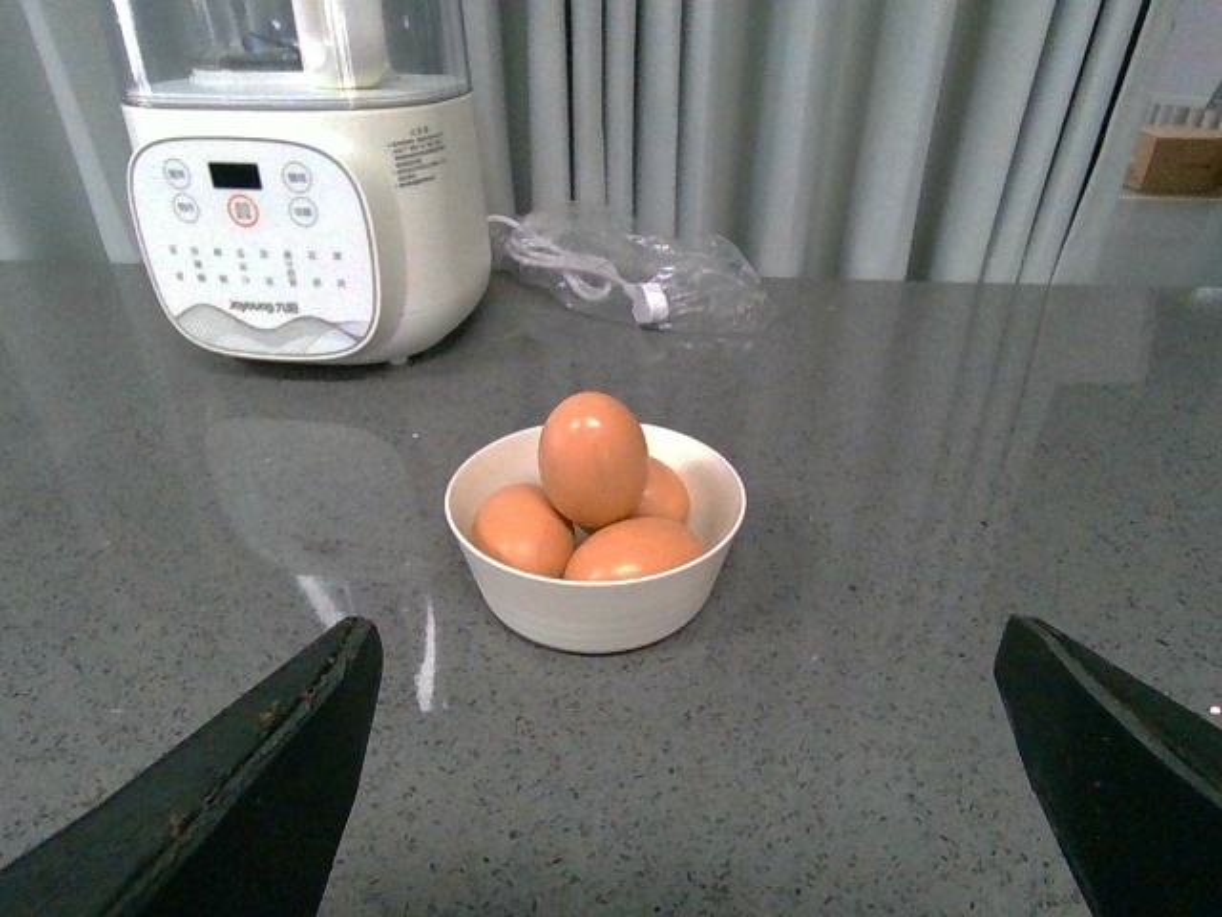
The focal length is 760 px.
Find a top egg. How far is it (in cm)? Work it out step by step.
Position in the image: (592, 440)
Opposite edges: (593, 392), (593, 530)
Apparent size = 530 - 392 = 138 px
Real size ≈ 5.4 cm
Distance = focal length * real size / apparent size = 760 * 5.4 / 138 = 29.7 cm
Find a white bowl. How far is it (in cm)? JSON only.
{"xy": [554, 612], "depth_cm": 27.5}
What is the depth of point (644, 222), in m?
0.71
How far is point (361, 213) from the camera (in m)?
0.44
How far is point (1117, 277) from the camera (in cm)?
72.1
